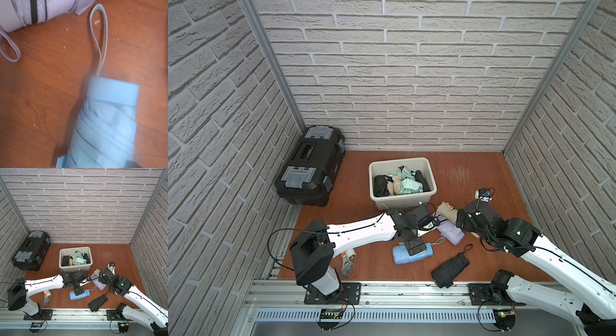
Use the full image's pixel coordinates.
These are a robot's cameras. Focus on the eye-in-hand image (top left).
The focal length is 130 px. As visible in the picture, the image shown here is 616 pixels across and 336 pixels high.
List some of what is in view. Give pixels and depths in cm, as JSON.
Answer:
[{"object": "bare wooden floor", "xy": [7, 104], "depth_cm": 16.6}, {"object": "blue umbrella", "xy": [103, 134], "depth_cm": 13.1}]

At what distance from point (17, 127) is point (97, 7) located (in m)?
0.177

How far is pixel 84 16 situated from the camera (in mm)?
160

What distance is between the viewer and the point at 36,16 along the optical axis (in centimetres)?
14.0

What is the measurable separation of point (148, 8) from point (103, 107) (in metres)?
0.116

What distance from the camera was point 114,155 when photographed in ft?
0.420

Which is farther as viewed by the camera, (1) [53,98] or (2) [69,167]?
(1) [53,98]

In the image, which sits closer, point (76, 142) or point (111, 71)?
point (76, 142)

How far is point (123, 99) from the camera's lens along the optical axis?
136 millimetres

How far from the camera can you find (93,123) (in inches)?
5.29

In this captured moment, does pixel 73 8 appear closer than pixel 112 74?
Yes

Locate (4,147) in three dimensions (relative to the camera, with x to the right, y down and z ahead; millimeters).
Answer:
(-117, 87, 171)

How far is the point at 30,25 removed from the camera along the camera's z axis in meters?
0.159

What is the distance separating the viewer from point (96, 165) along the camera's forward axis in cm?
12.7

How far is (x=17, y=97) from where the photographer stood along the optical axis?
16.6 centimetres

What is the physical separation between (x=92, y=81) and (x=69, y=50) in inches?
1.89

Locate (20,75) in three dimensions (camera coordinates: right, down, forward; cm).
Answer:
(-8.6, -1.1, 16.4)
